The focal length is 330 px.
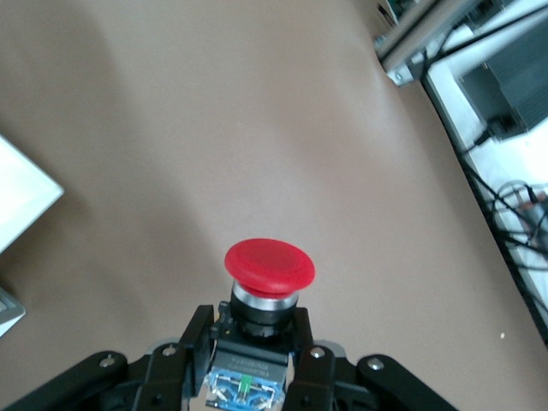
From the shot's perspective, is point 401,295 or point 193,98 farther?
point 401,295

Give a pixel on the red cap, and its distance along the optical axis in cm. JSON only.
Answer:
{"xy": [268, 266], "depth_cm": 13.6}

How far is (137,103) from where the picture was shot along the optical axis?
0.42 meters

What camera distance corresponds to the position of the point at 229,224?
1.407ft

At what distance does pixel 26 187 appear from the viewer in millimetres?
258

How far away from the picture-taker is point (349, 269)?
453 millimetres

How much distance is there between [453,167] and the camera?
488 mm

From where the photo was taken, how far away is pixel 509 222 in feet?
1.64

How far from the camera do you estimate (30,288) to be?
38.5 centimetres

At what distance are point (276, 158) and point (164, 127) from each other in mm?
149

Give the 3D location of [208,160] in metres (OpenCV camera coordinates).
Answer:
(-0.087, -0.060, 0.429)

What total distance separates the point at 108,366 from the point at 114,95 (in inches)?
15.40

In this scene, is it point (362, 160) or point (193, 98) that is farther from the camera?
point (362, 160)

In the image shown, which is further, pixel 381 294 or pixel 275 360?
pixel 381 294

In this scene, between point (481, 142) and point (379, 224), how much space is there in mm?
207

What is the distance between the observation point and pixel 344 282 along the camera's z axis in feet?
1.48

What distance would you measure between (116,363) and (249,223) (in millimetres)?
326

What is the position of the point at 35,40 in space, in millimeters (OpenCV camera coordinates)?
(-294, -203, 402)
